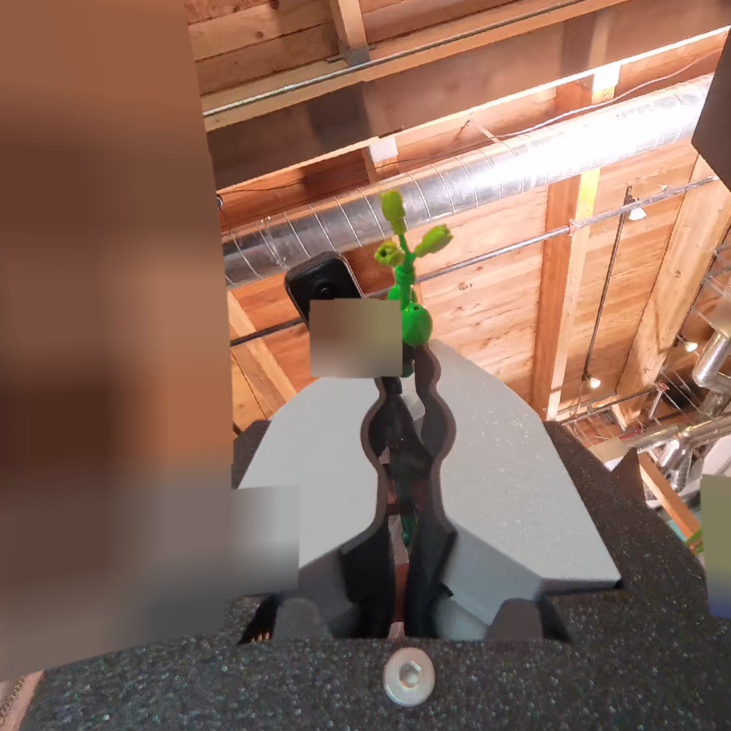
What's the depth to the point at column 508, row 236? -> 3.11 meters
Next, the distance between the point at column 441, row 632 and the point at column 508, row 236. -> 3.35 meters
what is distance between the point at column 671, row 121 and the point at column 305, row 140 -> 1.74 meters
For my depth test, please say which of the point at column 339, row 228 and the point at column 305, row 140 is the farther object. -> The point at column 339, row 228
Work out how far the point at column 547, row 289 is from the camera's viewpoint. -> 3.45 meters
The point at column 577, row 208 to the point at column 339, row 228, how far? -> 1.64 meters
